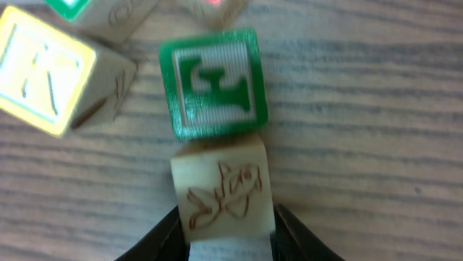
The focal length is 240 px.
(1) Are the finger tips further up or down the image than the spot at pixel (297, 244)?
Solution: Up.
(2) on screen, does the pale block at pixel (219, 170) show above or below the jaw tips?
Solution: Above.
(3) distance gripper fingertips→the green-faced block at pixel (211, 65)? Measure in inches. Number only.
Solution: 2.4
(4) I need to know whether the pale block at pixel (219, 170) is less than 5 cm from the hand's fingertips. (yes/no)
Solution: Yes.
